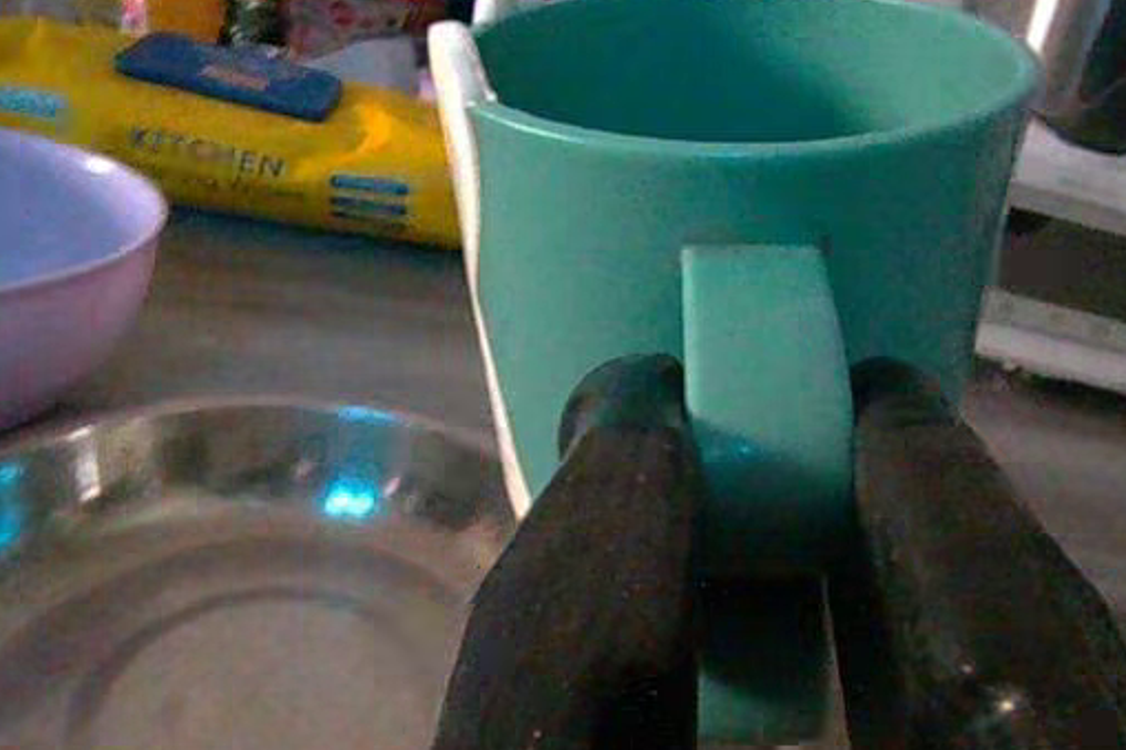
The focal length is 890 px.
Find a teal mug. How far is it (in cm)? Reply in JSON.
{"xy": [742, 180], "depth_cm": 9.0}
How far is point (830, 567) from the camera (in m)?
0.078
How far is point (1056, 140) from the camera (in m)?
0.484
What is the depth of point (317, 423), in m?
0.233
